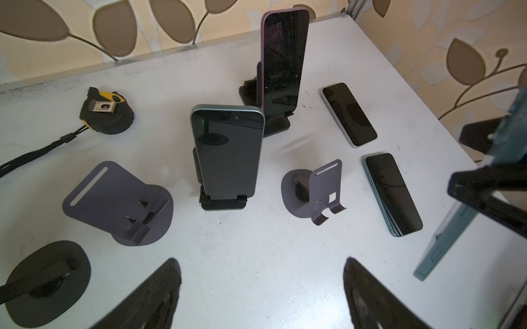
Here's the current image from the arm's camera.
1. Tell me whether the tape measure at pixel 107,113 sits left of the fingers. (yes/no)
yes
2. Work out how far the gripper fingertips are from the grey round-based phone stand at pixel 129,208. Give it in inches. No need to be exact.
8in
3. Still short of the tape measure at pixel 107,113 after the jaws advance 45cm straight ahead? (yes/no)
no
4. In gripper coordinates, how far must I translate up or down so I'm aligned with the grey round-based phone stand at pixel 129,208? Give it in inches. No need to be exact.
2in down
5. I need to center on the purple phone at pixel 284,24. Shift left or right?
right
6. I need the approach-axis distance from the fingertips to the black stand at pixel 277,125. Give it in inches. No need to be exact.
12in
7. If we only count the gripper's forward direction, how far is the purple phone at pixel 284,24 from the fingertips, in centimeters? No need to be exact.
23cm
